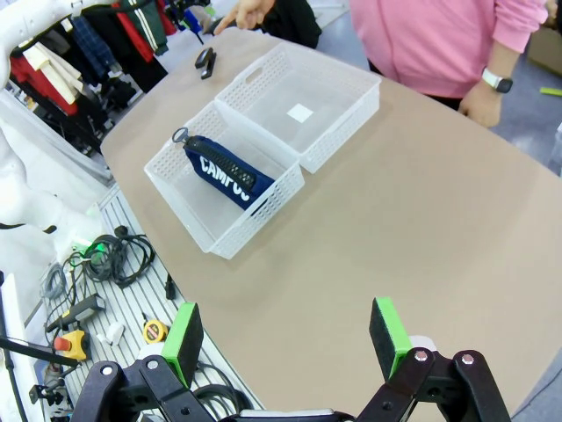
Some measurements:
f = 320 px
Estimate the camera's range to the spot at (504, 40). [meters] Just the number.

0.409

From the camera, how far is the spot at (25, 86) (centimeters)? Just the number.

140.0

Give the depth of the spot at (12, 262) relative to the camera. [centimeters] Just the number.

155.9

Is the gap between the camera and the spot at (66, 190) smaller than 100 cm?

No.

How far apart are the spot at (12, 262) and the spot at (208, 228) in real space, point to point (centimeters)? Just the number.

191.5

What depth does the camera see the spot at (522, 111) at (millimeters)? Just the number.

1374

